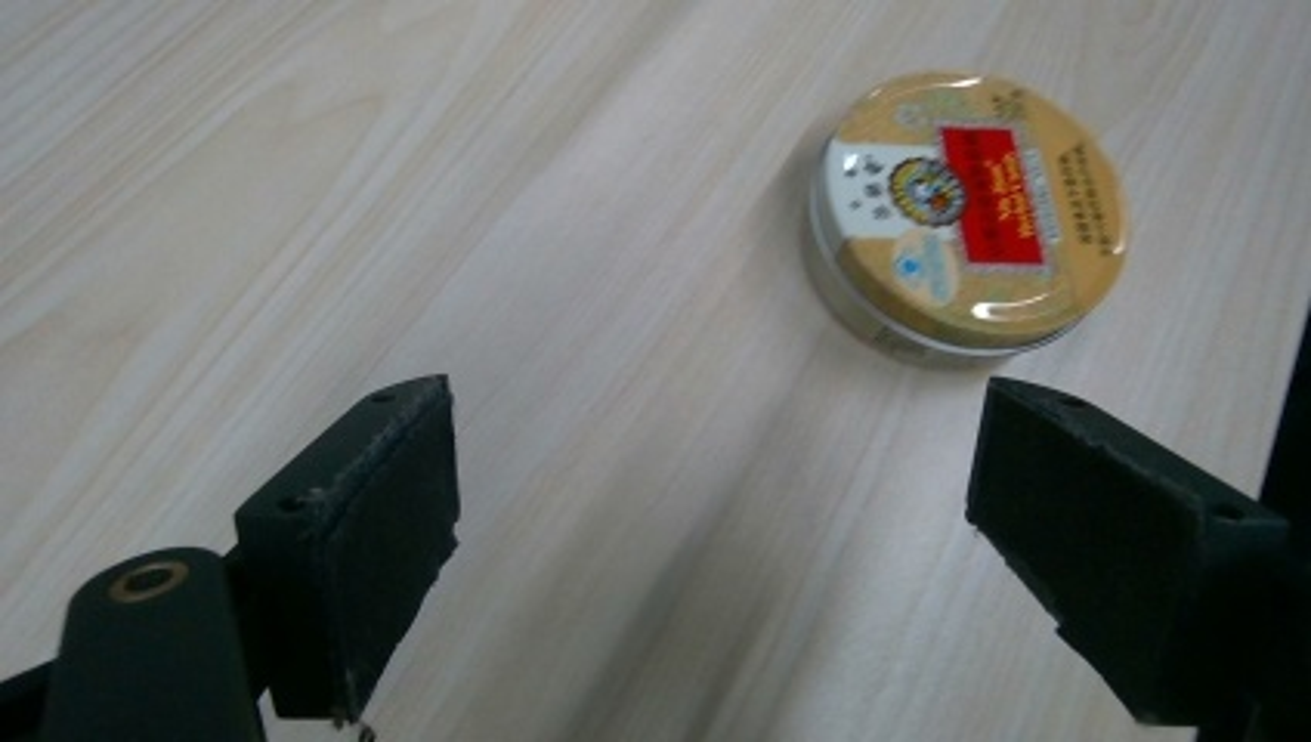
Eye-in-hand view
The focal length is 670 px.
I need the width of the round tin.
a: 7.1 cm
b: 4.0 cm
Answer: a
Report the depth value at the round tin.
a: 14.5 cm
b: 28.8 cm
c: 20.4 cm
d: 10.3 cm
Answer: a
